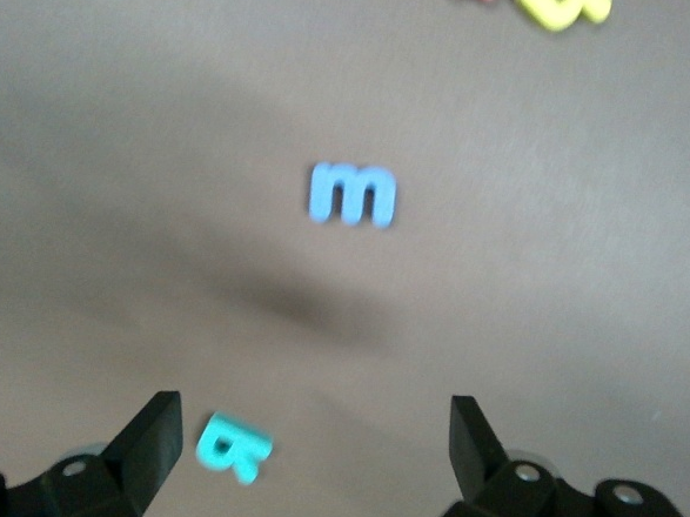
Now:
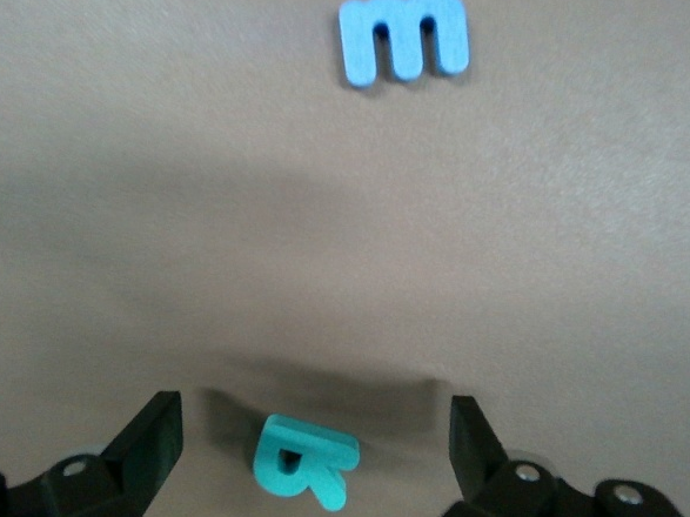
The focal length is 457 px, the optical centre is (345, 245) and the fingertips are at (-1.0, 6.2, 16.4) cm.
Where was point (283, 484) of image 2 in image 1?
[215, 462]
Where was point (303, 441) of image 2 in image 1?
[235, 434]
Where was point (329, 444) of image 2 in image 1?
[252, 438]
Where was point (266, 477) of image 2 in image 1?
[204, 455]
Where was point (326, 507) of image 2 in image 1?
[241, 479]
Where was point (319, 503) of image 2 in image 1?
[236, 476]
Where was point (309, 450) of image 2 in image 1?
[237, 441]
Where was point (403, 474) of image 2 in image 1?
[299, 461]
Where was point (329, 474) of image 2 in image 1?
[248, 458]
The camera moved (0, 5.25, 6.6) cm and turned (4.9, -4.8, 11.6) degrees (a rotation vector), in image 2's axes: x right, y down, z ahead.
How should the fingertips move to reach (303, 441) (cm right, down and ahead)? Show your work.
Match in image 1: (235, 434)
Lens distortion: small
Without the rotation = (235, 434) rotated by (-4.9, 4.8, -11.6) degrees = (316, 494)
Disparity in y = 494 - 441 = 53 px
Pixels from centre = 494 - 245 = 249 px
Depth = (focal length * move down - pixels from centre * move ahead) / disparity = (457 * 5.25 - 249 * 6.6) / 53 = (2399.25 - 1643.4) / 53 = 755.85 / 53 = 14.3 cm
Right of the camera = (x - centre x) * depth / focal length = (303 - 345) * 14.3 / 457 = -1.3 cm
Down from the camera = (y - centre y) * depth / focal length = (441 - 245) * 14.3 / 457 = 6.1 cm
From the fingertips = (right, down, depth) - fingertips = (-1.3, 6.1, 14.3) - (-1.0, 6.2, 16.4) = (-0.3, -0.1, -2.1) cm
Would closing now pinch that exact spot? yes
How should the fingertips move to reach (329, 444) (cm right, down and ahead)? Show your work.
Match in image 1: (252, 438)
Lens distortion: small
Without the rotation = (252, 438) rotated by (-4.9, 4.8, -11.6) degrees = (334, 495)
Disparity in y = 495 - 444 = 51 px
Pixels from centre = 495 - 245 = 250 px
Depth = (focal length * move down - pixels from centre * move ahead) / disparity = (457 * 5.25 - 250 * 6.6) / 51 = (2399.25 - 1650) / 51 = 749.25 / 51 = 14.7 cm
Right of the camera = (x - centre x) * depth / focal length = (329 - 345) * 14.7 / 457 = -0.5 cm
Down from the camera = (y - centre y) * depth / focal length = (444 - 245) * 14.7 / 457 = 6.4 cm
From the fingertips = (right, down, depth) - fingertips = (-0.5, 6.4, 14.7) - (-1.0, 6.2, 16.4) = (0.5, 0.2, -1.7) cm
Would closing now pinch that exact spot? yes
